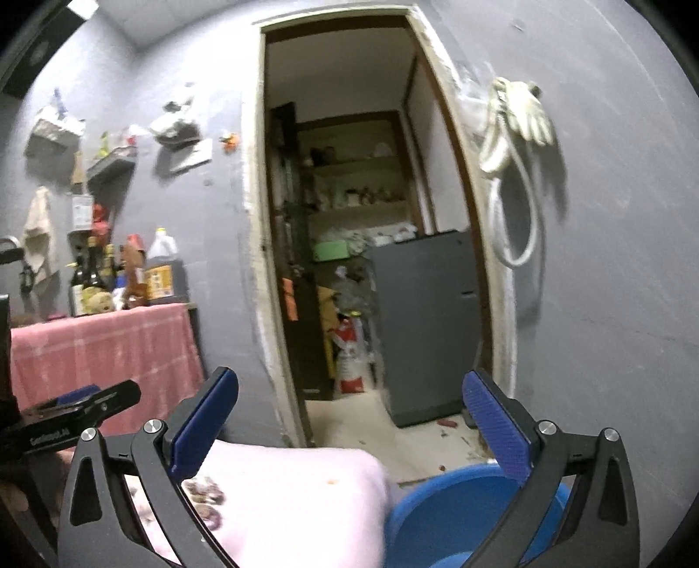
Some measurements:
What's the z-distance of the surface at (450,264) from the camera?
I'd say 109.9 centimetres.
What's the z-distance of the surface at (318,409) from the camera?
I'd say 147.7 centimetres.
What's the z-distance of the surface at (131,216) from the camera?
I'd say 74.7 centimetres.
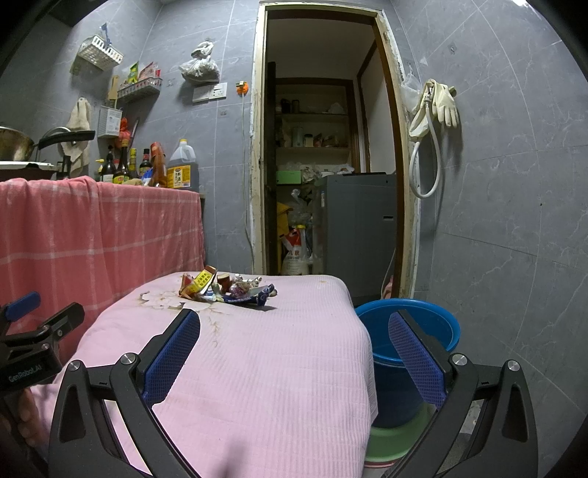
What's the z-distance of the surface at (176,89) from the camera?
I'd say 82.9 centimetres.
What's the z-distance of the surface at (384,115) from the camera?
I'd say 142.2 centimetres.
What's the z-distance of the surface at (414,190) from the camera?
I'd say 81.2 centimetres.
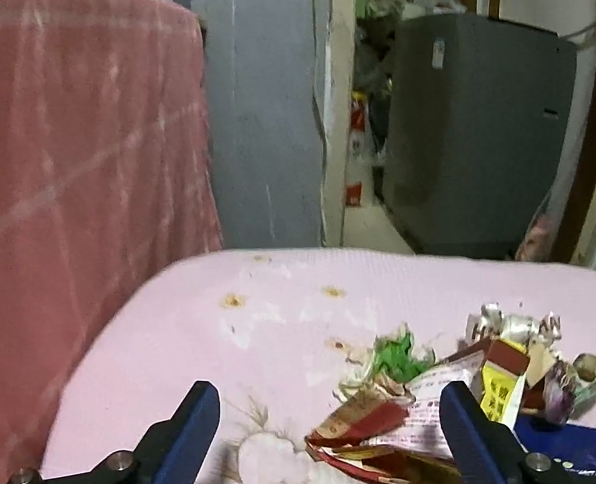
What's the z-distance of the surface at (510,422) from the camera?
I'd say 11.1 centimetres.
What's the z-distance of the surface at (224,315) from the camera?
I'd say 22.2 centimetres.
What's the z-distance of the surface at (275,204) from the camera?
I'd say 69.5 centimetres.
